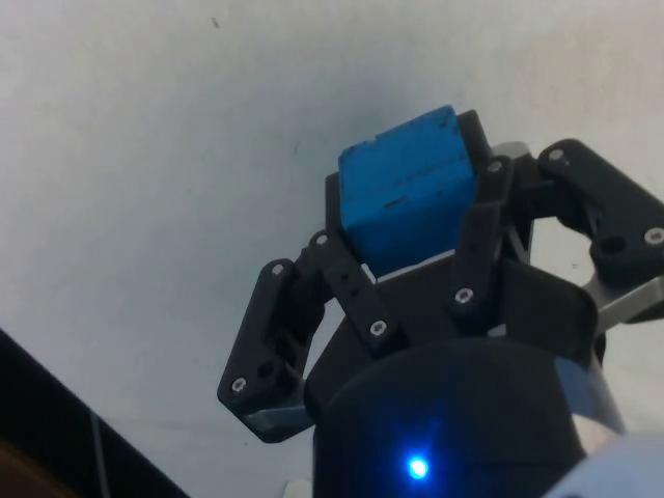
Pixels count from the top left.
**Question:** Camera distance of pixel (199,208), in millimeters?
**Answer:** 414 mm

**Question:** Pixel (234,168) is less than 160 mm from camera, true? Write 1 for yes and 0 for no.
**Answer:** 0

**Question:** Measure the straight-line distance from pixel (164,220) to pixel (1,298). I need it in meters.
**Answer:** 0.172 m

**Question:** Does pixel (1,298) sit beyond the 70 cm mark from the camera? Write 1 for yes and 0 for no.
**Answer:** 0

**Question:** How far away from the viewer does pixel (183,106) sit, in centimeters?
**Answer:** 35.8 cm

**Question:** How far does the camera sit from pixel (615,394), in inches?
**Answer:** 21.6 in

